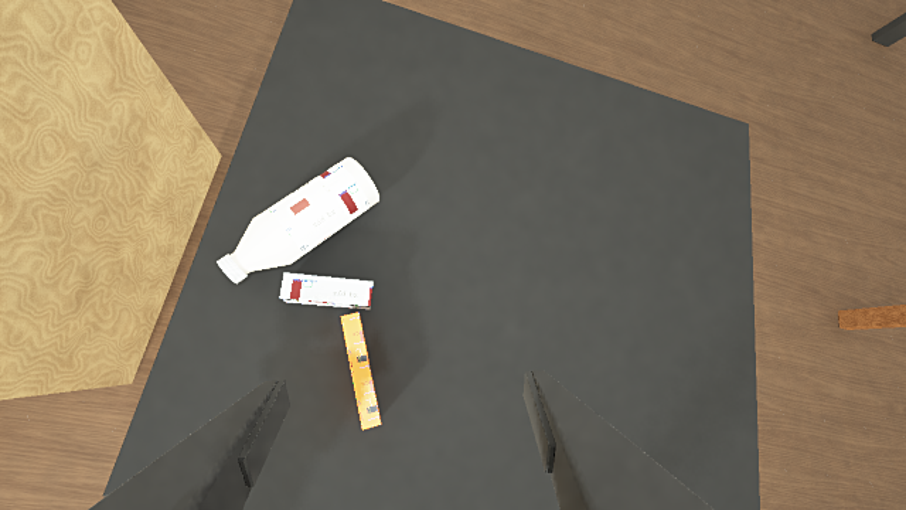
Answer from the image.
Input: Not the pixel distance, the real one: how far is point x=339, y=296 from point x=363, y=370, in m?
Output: 0.08
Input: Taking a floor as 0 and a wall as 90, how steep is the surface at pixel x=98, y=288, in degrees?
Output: 90
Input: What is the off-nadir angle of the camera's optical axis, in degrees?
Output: 19
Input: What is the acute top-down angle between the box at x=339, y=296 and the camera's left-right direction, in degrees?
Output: 4
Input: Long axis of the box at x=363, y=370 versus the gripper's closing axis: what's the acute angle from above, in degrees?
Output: 78
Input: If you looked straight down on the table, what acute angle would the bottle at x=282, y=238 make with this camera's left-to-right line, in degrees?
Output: 42
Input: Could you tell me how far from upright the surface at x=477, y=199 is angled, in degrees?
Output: 90
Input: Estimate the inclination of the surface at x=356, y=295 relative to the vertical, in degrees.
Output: 90
